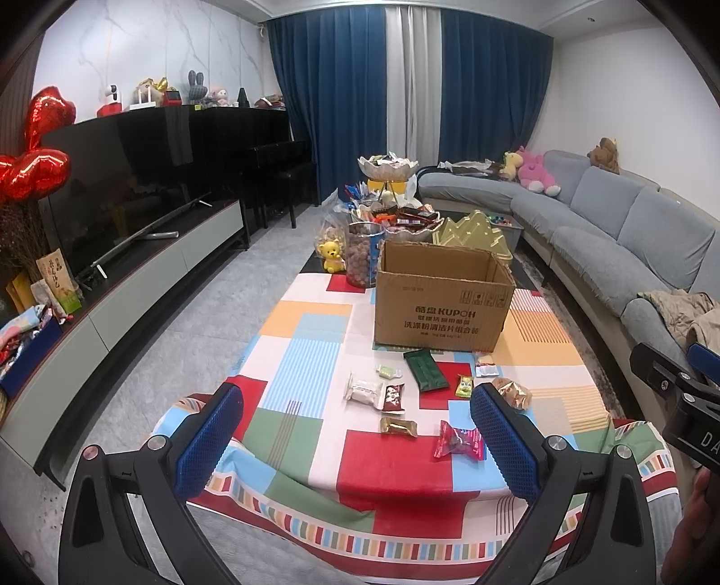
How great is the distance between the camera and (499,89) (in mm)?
1939

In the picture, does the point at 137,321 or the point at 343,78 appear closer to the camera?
the point at 137,321

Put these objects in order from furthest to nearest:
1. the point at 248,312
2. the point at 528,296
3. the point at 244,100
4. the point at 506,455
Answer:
the point at 244,100 → the point at 248,312 → the point at 528,296 → the point at 506,455

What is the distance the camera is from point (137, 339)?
3.412ft

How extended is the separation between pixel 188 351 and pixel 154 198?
99.5 cm

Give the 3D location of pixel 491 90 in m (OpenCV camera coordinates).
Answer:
(1.390, -2.222, 1.948)

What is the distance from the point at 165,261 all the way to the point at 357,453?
51.19 inches

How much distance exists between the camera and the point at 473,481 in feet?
0.968

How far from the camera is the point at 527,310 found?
1.984 feet

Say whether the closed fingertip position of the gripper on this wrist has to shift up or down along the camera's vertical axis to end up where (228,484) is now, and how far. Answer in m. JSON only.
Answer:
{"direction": "down", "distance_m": 0.184}

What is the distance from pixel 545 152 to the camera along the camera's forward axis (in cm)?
220.3

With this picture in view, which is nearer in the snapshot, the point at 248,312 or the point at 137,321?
the point at 137,321

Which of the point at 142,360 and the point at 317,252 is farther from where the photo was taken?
the point at 142,360

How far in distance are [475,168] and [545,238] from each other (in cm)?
105.8

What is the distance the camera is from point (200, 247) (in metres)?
1.396

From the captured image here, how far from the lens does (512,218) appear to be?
1.851 m

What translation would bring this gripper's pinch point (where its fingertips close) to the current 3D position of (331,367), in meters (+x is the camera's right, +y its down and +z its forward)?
(-0.045, 0.074, 0.353)

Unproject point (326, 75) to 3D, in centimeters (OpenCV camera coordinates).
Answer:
(-31.6, -236.1, 209.7)

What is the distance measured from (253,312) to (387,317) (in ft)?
3.336

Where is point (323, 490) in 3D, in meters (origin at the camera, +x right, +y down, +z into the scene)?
(-0.044, 0.247, 0.309)

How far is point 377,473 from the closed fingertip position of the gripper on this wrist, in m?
0.268

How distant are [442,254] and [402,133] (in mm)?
2491

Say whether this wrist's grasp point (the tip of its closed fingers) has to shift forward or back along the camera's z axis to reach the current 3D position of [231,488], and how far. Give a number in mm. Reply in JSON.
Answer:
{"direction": "forward", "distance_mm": 128}

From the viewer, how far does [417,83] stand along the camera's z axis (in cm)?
207.5

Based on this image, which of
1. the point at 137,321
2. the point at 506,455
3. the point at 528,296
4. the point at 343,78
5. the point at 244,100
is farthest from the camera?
the point at 343,78

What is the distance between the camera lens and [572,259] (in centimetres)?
105.3

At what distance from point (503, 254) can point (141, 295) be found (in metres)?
1.409
